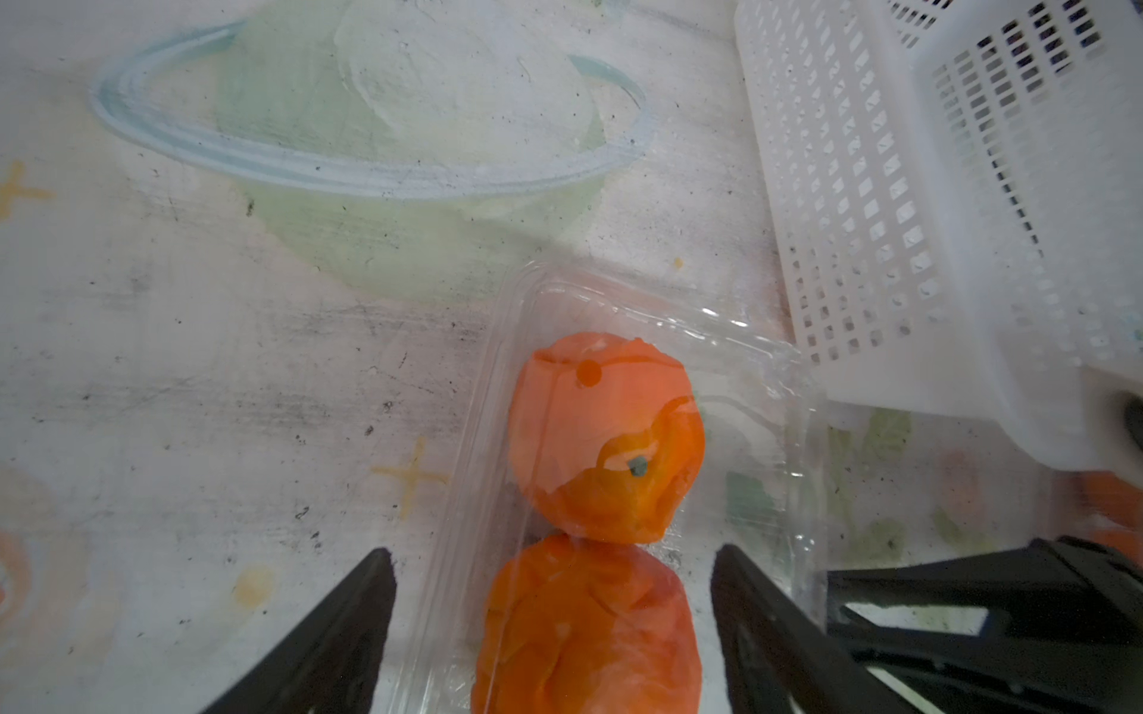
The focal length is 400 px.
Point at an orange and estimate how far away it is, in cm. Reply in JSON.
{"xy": [589, 630], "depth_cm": 12.2}
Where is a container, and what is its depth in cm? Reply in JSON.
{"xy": [756, 501], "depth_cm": 20.8}
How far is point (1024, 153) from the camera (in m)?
0.303
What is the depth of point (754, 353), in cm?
23.1
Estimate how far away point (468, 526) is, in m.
0.168
